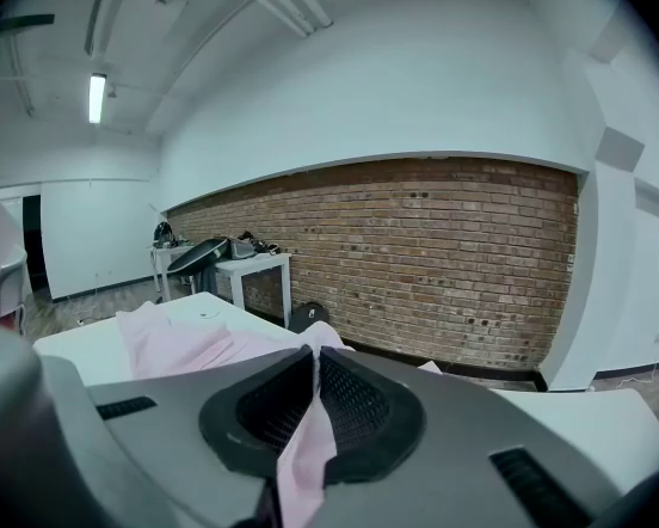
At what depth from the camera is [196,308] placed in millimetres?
445

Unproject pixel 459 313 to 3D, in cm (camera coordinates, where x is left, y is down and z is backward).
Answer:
(-84.4, 32.0, -102.8)

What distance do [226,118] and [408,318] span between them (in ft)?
8.52

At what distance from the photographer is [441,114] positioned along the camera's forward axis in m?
0.76

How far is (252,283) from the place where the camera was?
1831 millimetres

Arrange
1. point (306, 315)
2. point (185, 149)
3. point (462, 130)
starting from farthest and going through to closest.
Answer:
point (185, 149) > point (306, 315) > point (462, 130)

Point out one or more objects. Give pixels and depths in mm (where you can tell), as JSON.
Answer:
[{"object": "brick wall", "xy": [455, 264], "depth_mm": 1000}, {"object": "pink fabric", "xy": [307, 454]}]

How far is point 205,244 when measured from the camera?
3.779 ft

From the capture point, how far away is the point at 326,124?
41.68 inches

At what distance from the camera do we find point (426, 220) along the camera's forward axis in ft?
3.39

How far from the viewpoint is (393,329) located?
1.25 m

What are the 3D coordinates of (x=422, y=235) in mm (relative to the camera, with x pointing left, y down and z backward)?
(-580, -173, -1064)

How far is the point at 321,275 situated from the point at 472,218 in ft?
3.64

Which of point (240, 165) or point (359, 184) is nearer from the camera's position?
point (359, 184)

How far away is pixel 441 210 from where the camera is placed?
987mm

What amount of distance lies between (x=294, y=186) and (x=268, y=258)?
0.64m

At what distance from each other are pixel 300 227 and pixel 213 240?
68.9cm

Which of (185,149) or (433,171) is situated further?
(185,149)
